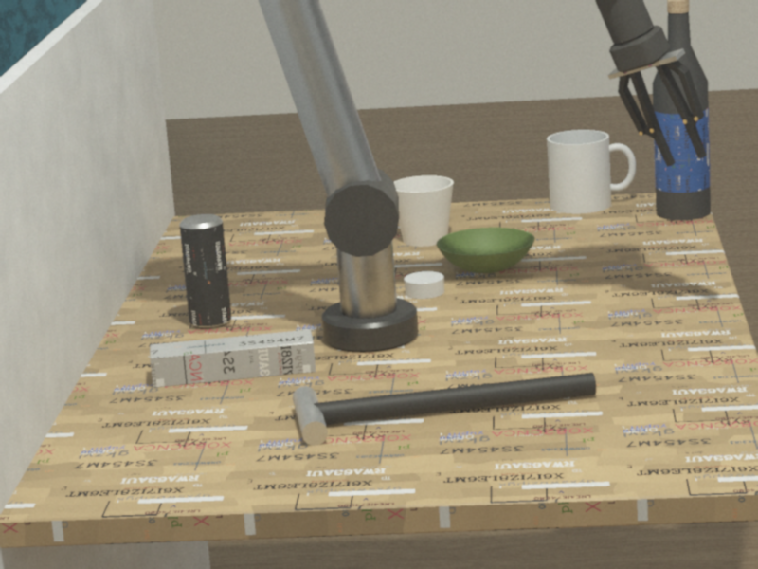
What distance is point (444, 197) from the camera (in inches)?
111.62

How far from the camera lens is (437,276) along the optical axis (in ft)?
8.687

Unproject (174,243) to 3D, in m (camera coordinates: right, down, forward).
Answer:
(-0.288, -0.058, 2.953)

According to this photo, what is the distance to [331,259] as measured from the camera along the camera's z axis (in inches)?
111.18

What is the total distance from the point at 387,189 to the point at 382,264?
0.292 feet

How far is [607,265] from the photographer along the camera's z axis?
8.904 ft

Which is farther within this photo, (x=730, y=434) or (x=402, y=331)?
(x=402, y=331)

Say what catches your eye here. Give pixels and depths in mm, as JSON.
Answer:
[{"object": "cup", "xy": [424, 209], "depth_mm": 2828}, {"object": "box", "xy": [232, 358], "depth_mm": 2382}]

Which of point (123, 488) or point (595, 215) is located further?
point (595, 215)

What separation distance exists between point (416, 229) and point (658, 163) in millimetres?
350

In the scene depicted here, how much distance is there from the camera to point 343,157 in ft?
7.873

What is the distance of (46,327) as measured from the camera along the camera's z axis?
228.5cm

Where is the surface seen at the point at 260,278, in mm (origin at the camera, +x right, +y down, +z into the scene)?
(-157, -8, 2763)

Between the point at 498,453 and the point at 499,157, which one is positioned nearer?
the point at 498,453

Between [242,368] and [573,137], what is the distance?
2.691 ft

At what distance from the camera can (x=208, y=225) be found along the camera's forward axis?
2.534 metres

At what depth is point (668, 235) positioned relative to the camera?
2.822m

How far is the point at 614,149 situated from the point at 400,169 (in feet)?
11.190
